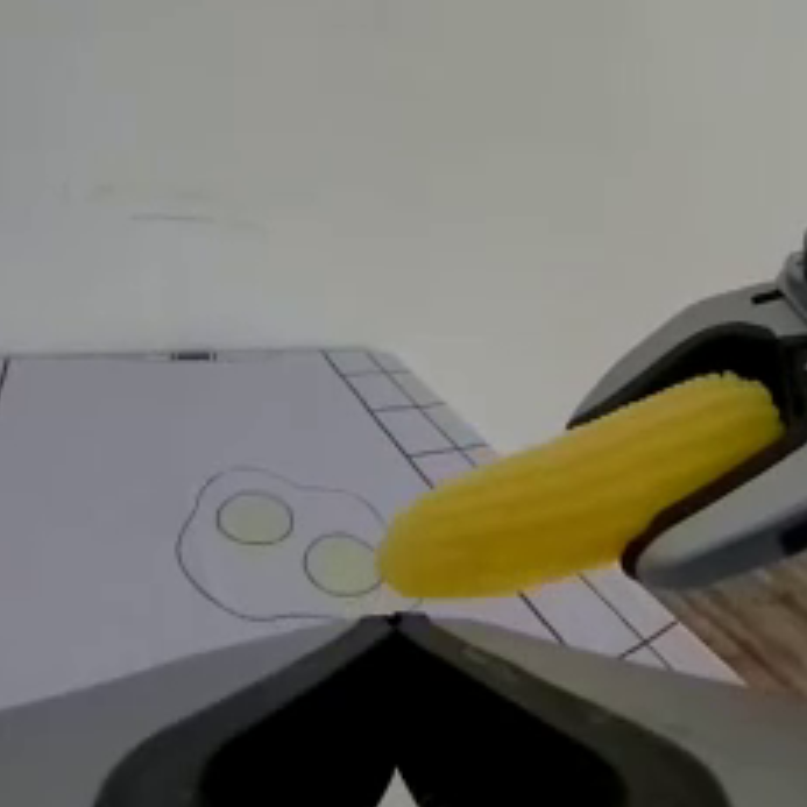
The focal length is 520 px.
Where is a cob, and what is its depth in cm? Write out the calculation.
Location: (578, 490)
Endpoints: (555, 437), (608, 563)
Size in pixels = √((608 - 555)² + (563 - 437)²) = 137 px
Physical size ≈ 4.5 cm
Distance = focal length × physical size / size in pixels = 520 × 4.5 / 137 = 17.1 cm
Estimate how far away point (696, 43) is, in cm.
59.3
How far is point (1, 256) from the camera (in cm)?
37.3
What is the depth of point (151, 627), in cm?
22.4
